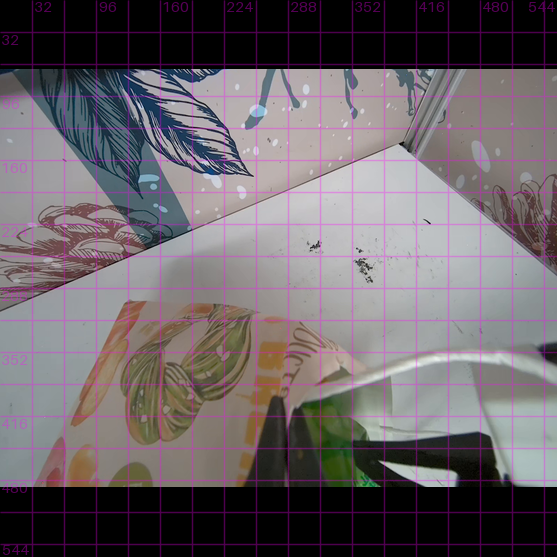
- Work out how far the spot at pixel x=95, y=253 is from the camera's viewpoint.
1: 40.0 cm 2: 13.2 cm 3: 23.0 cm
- 1: 40.0 cm
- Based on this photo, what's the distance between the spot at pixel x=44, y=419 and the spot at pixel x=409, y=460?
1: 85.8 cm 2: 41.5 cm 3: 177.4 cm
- 2: 41.5 cm
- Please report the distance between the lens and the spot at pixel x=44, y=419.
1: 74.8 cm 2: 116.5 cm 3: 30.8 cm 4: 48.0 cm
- 3: 30.8 cm
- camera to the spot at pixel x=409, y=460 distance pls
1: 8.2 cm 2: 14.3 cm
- 2: 14.3 cm
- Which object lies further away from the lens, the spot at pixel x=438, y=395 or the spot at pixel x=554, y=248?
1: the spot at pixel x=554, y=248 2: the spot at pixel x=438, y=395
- 1: the spot at pixel x=554, y=248
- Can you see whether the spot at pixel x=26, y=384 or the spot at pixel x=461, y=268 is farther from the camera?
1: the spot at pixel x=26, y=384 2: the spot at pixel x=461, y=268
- 2: the spot at pixel x=461, y=268
